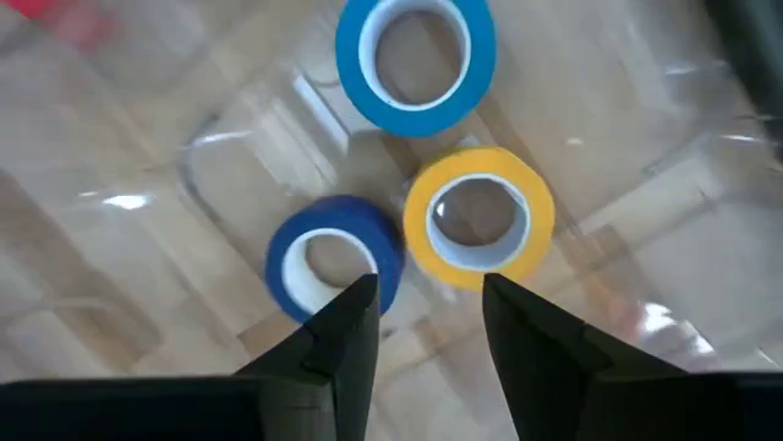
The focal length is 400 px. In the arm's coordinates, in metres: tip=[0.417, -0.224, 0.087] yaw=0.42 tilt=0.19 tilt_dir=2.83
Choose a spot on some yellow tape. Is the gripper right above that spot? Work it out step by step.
Yellow tape: pixel (455, 262)
Spot straight below the gripper: (445, 216)
Error right in the image ≈ 0.006 m
Error up in the image ≈ -0.015 m
Image right, in the arm's axes = (cos(yaw), sin(yaw)) = (cos(0.42), sin(0.42)) = (0.913, 0.408)
Image up, in the arm's axes = (-sin(yaw), cos(yaw)) = (-0.408, 0.913)
Move = error right * image right + error up * image up = 0.006 * (0.913, 0.408) + (-0.015) * (-0.408, 0.913) = (0.012, -0.011) m
New position = tip + move = (0.417, -0.224) + (0.012, -0.011) = (0.429, -0.235) m
Length of the move = sqrt(0.012^2 + (-0.011)^2) = 0.016 m
Lined up (within 0.02 m)? 0.016 < 0.02, so yes
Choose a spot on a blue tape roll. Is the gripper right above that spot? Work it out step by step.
Blue tape roll: pixel (409, 120)
Spot straight below the gripper: (445, 216)
Error right in the image ≈ -0.015 m
Error up in the image ≈ 0.046 m
Image right, in the arm's axes = (cos(yaw), sin(yaw)) = (cos(0.42), sin(0.42)) = (0.913, 0.408)
Image up, in the arm's axes = (-sin(yaw), cos(yaw)) = (-0.408, 0.913)
Move = error right * image right + error up * image up = -0.015 * (0.913, 0.408) + 0.046 * (-0.408, 0.913) = (-0.032, 0.036) m
New position = tip + move = (0.417, -0.224) + (-0.032, 0.036) = (0.385, -0.188) m
Length of the move = sqrt((-0.032)^2 + 0.036^2) = 0.048 m
Lined up (within 0.02 m)? 0.048 >= 0.02, so no
